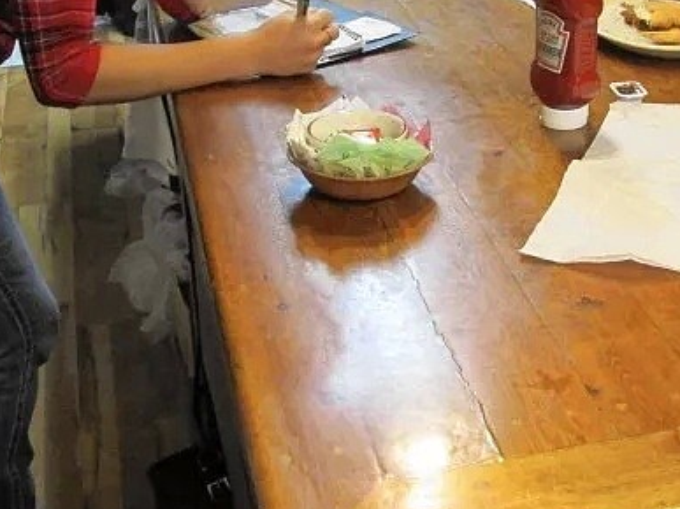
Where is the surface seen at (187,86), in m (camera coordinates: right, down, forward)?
(-0.19, -0.21, 1.55)

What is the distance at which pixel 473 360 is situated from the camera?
41.9 inches

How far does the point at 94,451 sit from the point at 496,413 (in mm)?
1511

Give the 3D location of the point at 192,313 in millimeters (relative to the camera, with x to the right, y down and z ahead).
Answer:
(-255, 101, 2250)

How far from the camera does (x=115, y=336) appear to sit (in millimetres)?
2732

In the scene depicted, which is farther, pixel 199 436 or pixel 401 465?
pixel 199 436

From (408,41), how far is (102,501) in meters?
1.01

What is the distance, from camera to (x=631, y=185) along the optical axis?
1323 mm

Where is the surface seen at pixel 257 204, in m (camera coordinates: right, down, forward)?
(-0.09, -0.05, 1.34)

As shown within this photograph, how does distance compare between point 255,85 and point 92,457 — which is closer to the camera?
point 255,85

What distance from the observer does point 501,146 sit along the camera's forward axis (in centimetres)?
145

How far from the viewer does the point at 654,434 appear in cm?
97

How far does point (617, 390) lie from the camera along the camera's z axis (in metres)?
1.02

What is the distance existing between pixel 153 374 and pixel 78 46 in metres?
1.32

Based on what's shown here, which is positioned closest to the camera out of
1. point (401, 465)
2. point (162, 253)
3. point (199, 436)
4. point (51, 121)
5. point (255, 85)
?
point (401, 465)

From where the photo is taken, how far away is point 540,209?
4.27 ft

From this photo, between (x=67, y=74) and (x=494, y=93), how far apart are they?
0.54 metres

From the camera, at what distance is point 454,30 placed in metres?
1.81

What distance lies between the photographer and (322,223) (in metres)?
1.30

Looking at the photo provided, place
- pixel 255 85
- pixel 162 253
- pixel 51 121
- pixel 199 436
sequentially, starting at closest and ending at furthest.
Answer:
pixel 255 85
pixel 199 436
pixel 162 253
pixel 51 121

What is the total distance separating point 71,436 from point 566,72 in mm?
1360

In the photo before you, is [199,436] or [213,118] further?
[199,436]

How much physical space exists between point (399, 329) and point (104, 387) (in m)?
1.56
